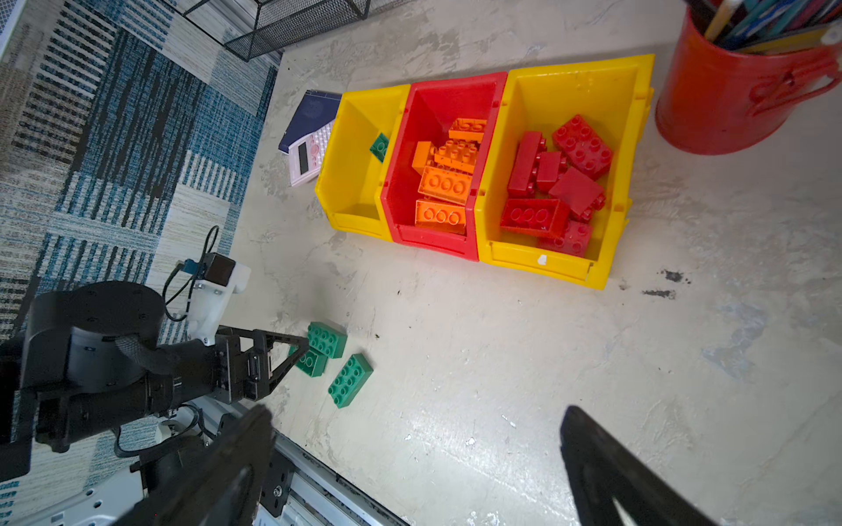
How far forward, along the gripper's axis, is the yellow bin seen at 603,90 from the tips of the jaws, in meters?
0.248 m

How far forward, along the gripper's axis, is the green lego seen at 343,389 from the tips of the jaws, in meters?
0.222 m

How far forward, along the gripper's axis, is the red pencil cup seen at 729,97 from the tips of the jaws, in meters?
0.173 m

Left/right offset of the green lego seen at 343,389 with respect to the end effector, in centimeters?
9.5 cm to the left

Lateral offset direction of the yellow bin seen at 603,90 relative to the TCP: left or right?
right

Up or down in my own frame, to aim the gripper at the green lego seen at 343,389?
down

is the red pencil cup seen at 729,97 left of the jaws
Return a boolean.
false

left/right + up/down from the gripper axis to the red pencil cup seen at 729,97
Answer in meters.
0.227 m to the right / 0.090 m up

